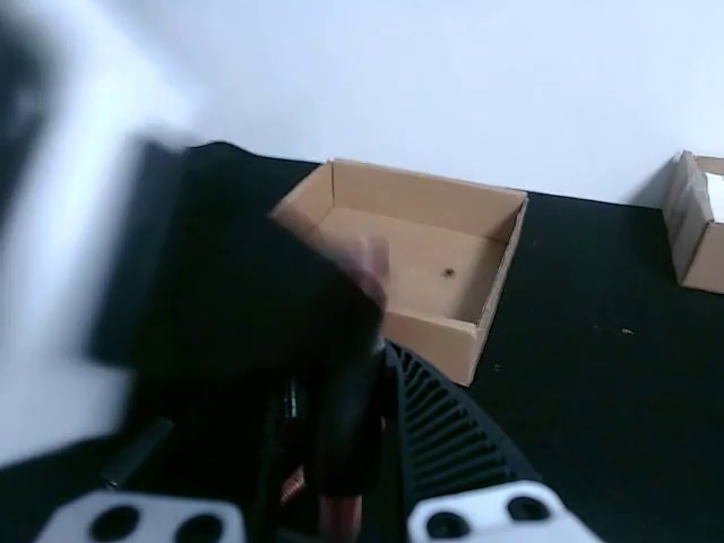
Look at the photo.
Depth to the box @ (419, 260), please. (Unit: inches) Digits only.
14.4
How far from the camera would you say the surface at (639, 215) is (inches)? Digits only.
16.3
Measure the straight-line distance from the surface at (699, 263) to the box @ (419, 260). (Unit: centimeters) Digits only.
17.7
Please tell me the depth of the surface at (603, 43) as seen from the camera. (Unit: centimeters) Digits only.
36.9
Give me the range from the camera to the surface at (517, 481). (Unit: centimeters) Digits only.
8.3
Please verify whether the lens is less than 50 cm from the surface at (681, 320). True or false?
True
